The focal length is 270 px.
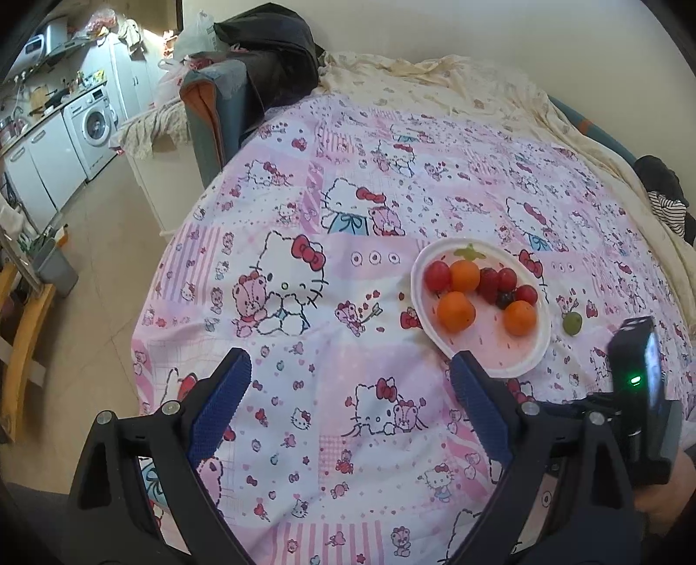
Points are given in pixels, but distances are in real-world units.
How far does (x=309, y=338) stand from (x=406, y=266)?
147 mm

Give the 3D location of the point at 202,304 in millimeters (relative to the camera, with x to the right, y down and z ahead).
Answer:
(-158, 27, 256)

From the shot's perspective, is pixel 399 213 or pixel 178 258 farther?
pixel 399 213

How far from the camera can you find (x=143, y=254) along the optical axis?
972 mm

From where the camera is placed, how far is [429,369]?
0.244m

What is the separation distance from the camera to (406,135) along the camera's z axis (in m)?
0.558

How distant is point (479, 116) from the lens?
2.708 feet

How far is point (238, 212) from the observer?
0.309 m

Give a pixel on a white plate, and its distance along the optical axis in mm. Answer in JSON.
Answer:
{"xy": [529, 363], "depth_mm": 239}

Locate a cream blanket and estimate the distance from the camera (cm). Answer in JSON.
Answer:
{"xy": [457, 83], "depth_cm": 98.0}

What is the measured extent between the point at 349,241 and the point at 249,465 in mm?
262

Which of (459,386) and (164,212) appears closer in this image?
(459,386)

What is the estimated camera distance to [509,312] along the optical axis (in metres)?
0.280

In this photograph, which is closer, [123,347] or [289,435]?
[289,435]

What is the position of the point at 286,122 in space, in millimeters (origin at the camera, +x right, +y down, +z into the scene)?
(-115, -283, 415)

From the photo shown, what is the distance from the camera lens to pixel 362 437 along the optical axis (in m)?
0.197

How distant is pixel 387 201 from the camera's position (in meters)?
0.383

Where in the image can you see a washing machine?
(94, 126)

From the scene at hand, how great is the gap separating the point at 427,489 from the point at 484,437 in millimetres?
145

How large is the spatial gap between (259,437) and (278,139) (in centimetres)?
42.3
